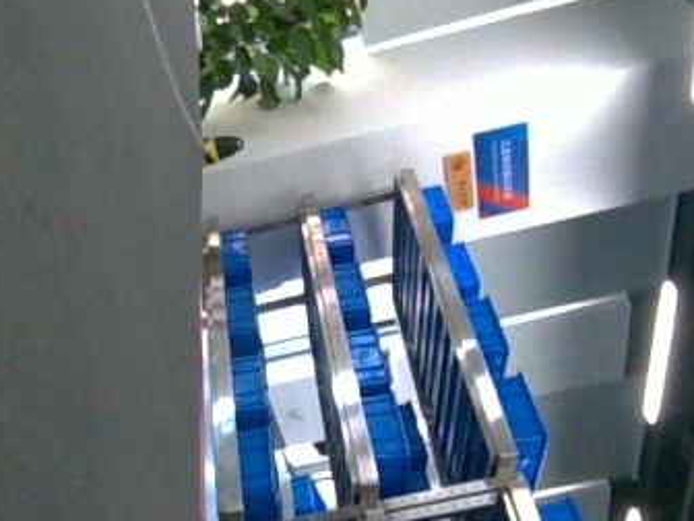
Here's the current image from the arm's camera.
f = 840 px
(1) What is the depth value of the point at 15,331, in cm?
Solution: 43.6cm.
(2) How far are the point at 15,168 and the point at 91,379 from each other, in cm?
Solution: 14.7cm.
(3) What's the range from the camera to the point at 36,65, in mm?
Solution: 600mm.
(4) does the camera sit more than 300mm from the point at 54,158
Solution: Yep.
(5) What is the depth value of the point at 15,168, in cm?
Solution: 50.2cm.
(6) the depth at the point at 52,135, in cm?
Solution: 59.8cm.
